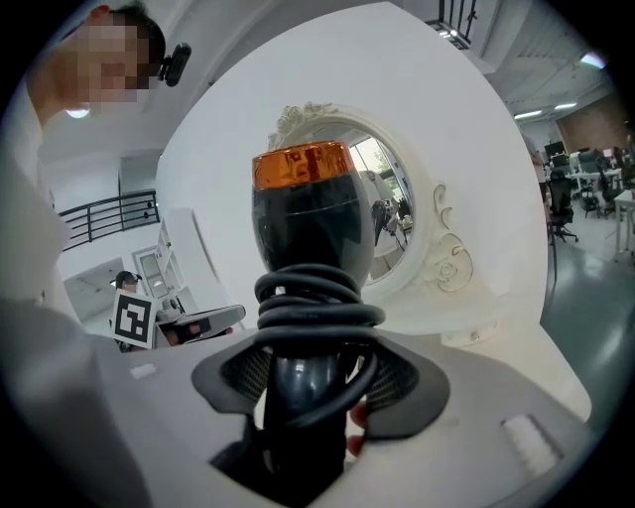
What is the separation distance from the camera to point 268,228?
0.282 ft

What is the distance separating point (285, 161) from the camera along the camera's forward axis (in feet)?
0.225

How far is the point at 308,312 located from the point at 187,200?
168.7 cm

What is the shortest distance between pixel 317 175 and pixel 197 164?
4.334ft

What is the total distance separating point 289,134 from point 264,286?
543 mm

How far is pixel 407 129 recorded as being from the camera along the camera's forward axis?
0.966ft

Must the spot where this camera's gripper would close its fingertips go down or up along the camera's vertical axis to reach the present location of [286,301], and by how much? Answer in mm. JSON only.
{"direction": "up", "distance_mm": 26}

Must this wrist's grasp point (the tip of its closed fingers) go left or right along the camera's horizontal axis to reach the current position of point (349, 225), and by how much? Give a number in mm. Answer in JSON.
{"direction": "right", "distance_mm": 26}

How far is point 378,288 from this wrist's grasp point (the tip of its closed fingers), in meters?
0.405

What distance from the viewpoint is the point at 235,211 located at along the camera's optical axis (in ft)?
2.533

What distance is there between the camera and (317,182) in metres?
0.070

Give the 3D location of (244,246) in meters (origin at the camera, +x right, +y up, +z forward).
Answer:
(-0.414, 0.035, 0.813)

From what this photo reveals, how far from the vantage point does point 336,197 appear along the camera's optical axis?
0.245ft

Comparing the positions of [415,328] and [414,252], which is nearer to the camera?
[415,328]

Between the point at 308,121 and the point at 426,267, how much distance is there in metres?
0.572

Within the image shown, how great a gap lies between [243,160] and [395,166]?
0.636 m

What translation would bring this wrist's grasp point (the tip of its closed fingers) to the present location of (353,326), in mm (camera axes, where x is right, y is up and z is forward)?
(26, 14, -34)

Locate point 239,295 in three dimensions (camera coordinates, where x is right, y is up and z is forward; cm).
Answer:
(-57.9, -32.1, 103.5)

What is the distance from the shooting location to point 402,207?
383mm

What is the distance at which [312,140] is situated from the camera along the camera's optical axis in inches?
17.23

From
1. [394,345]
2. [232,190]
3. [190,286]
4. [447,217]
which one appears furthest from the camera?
[190,286]

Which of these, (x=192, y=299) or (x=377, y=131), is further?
(x=192, y=299)

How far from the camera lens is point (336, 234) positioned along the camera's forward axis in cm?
8.2

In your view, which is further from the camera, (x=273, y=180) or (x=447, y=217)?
(x=447, y=217)

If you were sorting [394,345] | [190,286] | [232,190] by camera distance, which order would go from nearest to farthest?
[394,345], [232,190], [190,286]

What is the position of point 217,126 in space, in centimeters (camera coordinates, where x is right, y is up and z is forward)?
(-57.2, 73.2, 61.8)

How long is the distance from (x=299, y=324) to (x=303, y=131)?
564 mm
